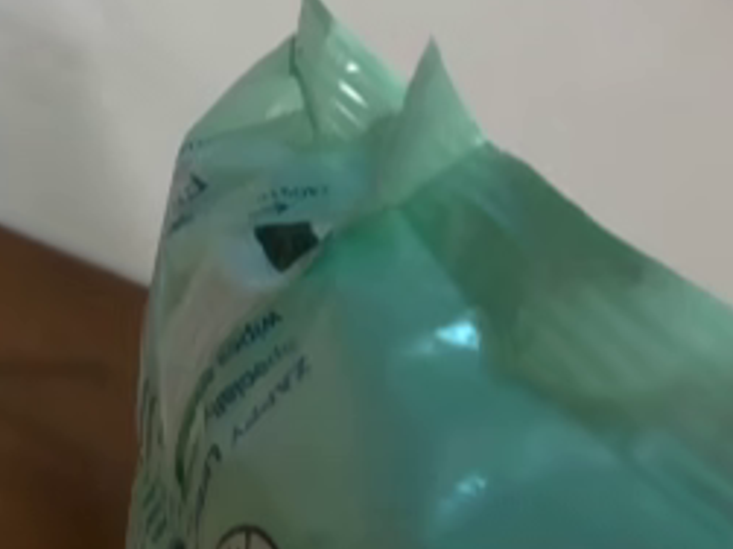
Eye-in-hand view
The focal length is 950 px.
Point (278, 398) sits 7.3 cm from the camera.
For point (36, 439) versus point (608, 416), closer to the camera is point (608, 416).
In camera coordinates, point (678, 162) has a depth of 50.4 cm.
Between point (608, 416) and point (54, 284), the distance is 53.2 cm.
